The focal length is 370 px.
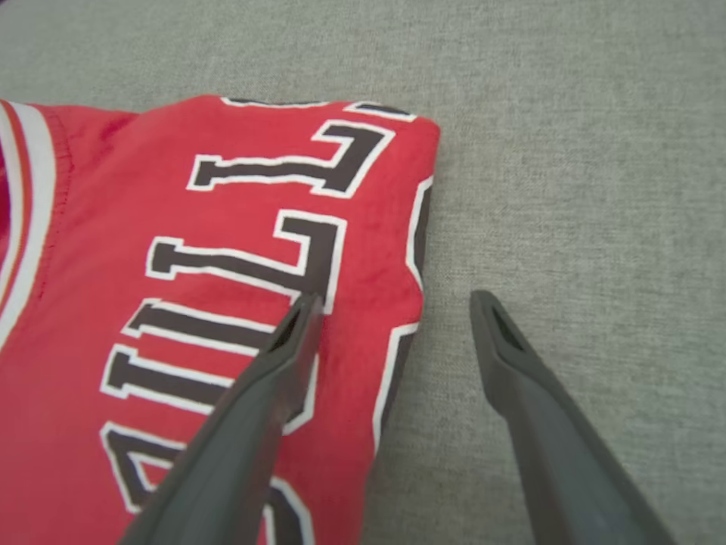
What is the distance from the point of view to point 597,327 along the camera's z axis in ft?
0.342

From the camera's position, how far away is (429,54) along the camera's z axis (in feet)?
0.487

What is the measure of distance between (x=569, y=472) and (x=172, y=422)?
0.089m

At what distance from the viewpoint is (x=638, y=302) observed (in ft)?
0.338

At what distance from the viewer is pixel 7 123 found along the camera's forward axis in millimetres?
144

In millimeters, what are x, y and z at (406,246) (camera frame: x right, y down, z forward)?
(12, -7, 106)

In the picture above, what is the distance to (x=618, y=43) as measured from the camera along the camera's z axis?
128 millimetres

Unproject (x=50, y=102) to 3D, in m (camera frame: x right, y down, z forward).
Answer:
(-0.184, -0.100, 0.218)

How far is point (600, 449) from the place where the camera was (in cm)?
6.1

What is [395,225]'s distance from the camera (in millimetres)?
107

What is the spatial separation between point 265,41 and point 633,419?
20.9 cm

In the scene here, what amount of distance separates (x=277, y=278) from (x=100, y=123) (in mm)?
112

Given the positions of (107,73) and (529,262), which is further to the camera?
(107,73)

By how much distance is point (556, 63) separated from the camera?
132mm

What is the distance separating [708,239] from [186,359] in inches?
5.92

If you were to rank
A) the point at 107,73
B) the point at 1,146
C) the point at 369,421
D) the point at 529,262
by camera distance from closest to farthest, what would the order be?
1. the point at 369,421
2. the point at 529,262
3. the point at 1,146
4. the point at 107,73

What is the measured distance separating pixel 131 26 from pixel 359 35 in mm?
154

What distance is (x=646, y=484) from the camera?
92mm

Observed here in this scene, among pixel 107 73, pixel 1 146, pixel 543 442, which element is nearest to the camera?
pixel 543 442

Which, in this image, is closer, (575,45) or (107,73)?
(575,45)

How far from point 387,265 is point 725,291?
0.095m

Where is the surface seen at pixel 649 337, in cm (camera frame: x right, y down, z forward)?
(8.1, 1.8, 10.0)

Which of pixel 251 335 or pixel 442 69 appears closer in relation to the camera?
pixel 251 335
